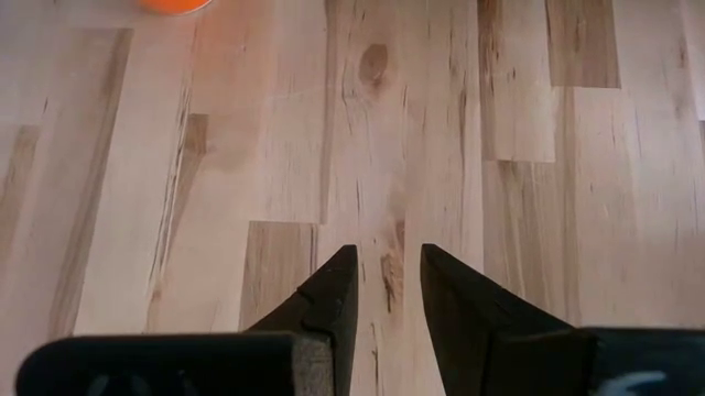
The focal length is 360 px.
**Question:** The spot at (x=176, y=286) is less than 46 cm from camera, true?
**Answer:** yes

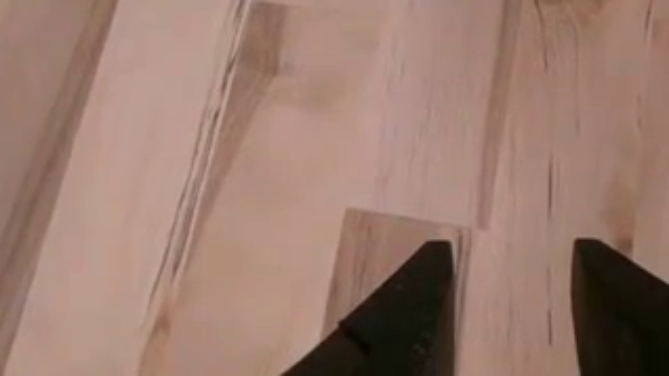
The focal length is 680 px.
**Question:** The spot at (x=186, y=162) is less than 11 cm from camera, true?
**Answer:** no

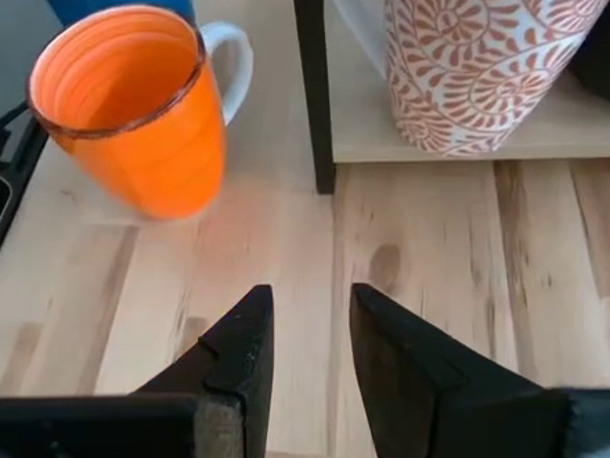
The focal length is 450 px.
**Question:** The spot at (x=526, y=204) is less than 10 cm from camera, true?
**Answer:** no

